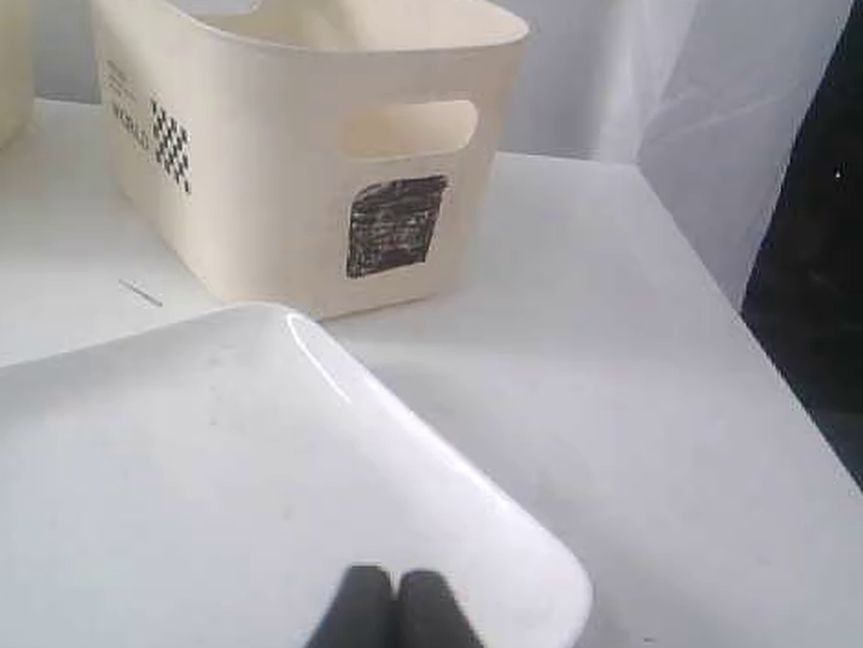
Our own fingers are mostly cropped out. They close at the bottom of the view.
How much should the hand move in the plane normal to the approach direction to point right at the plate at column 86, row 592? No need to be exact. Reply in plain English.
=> To line the gripper up with the plate at column 86, row 592 in its own frame, it should move 11 cm to the left and 11 cm down.
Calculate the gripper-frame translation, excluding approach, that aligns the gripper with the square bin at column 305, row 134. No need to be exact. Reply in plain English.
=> Pointing the fingers straight at the square bin at column 305, row 134 calls for a shift of 4 cm to the left and 4 cm up.
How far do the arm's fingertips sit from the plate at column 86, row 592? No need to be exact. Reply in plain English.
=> Measured from the fingertips, the plate at column 86, row 592 is 23 cm away.
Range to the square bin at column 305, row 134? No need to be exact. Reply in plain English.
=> From the viewpoint of this photo, the square bin at column 305, row 134 is 39 cm away.
